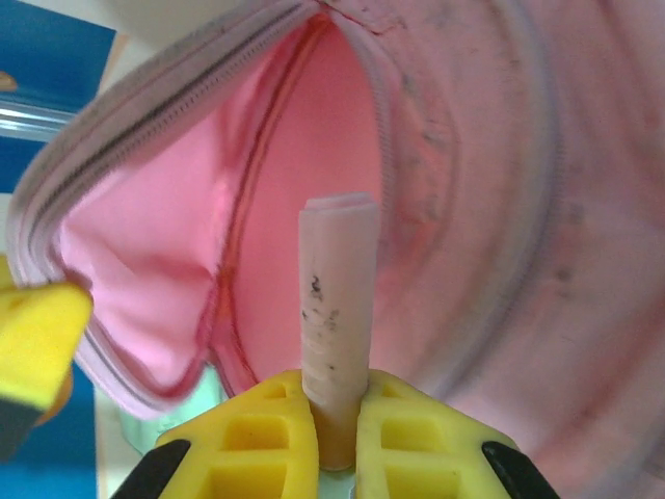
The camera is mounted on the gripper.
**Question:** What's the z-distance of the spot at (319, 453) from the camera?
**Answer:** ~7.5 cm

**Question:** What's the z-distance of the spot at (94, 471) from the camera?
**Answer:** ~66.4 cm

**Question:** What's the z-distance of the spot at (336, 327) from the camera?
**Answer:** ~6.6 cm

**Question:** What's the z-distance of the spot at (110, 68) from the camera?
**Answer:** ~60.5 cm

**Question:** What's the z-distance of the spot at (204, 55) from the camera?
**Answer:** ~12.3 cm

